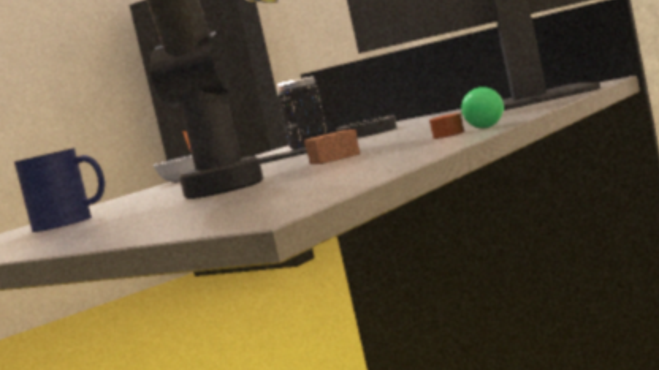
Estimate depth: the ball at (482, 108). Round it. around 128 centimeters
For my depth test, please say which of the jar at (301, 111) and pixel (507, 141) is the farther object. the jar at (301, 111)
I need to know: is the box at (331, 147) over 290 centimeters from the camera? (Y/N) N
What's nearer the camera in this picture, pixel (529, 331) or pixel (464, 0)? pixel (464, 0)
